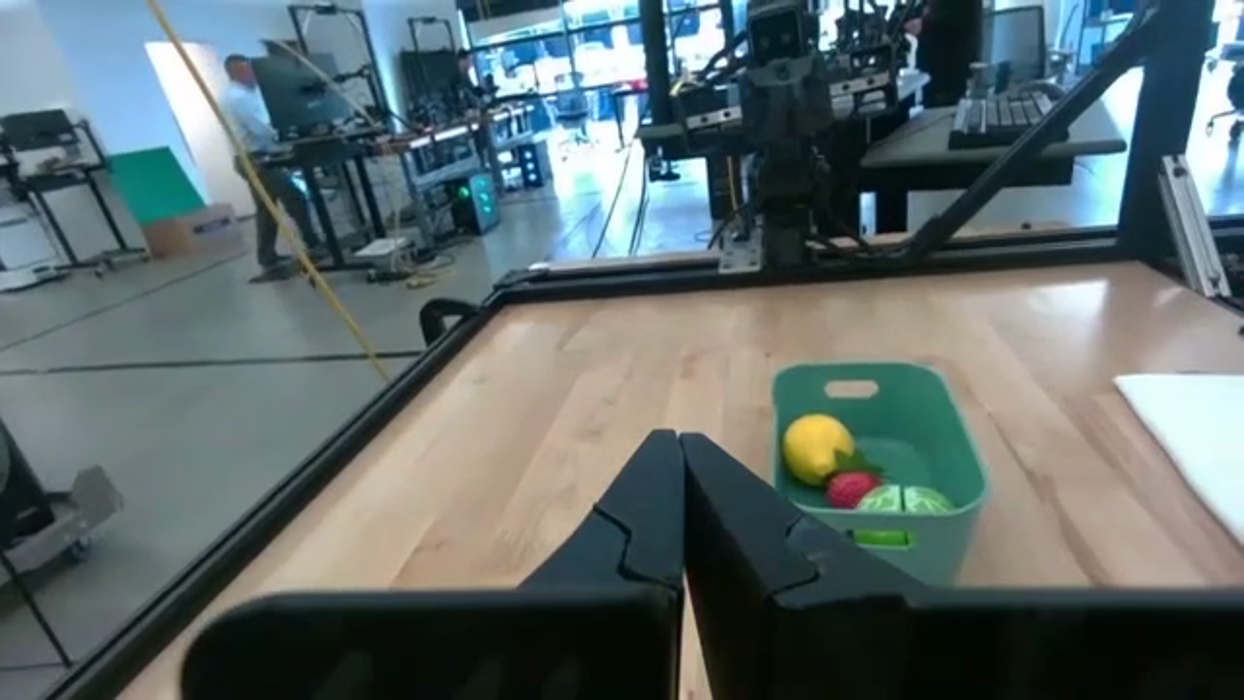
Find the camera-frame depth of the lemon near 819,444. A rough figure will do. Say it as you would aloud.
Fifteen inches.
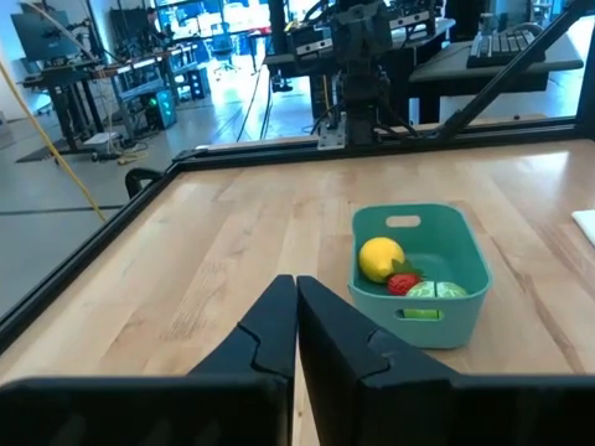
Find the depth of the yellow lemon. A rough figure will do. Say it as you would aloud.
Fifteen inches.
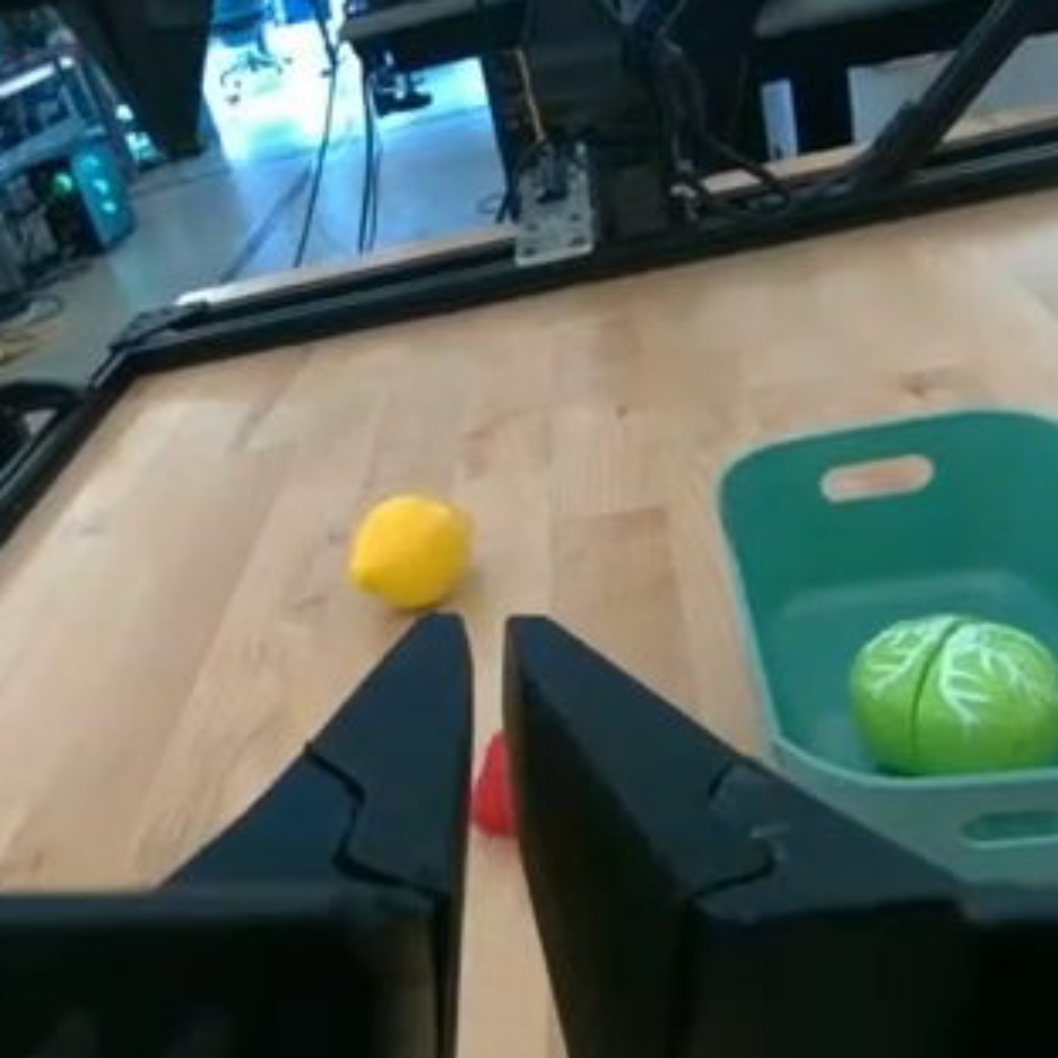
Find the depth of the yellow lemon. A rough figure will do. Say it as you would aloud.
Sixteen inches.
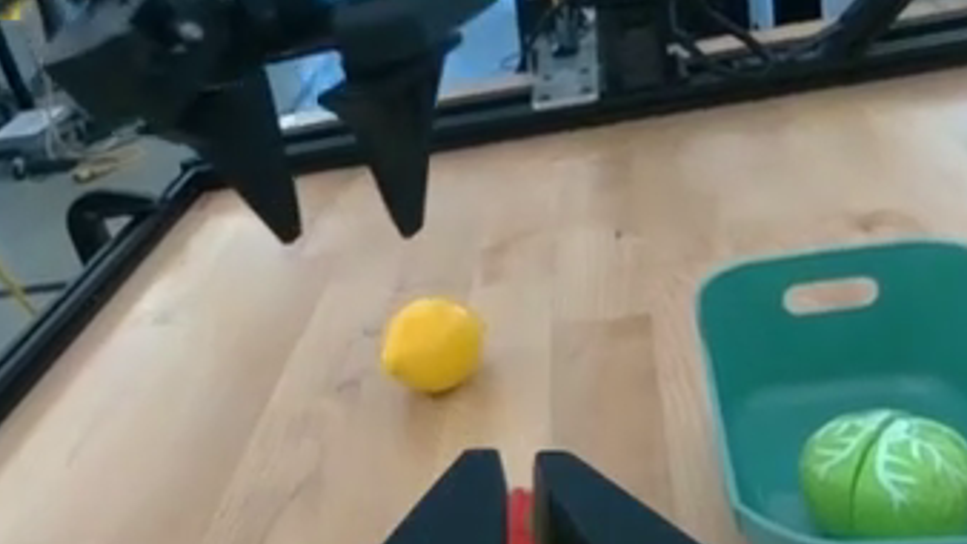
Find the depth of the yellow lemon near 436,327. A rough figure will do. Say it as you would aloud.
Sixteen inches.
